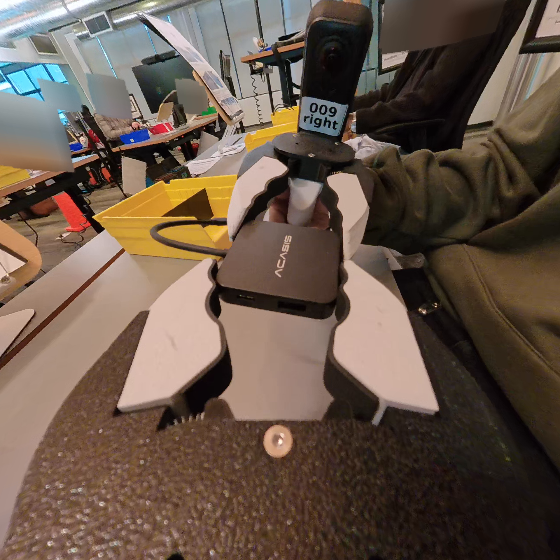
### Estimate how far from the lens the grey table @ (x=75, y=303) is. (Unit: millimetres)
Roughly 446 millimetres.

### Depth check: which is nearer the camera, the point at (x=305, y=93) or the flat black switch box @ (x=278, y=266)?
The flat black switch box @ (x=278, y=266).

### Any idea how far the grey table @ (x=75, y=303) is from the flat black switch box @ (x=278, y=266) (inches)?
Roughly 20.0 inches.

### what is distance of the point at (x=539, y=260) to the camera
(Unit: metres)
Roughly 0.208 metres.

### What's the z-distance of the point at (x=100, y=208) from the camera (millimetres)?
Roughly 3508 millimetres.

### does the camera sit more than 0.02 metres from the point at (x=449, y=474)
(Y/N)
Y.

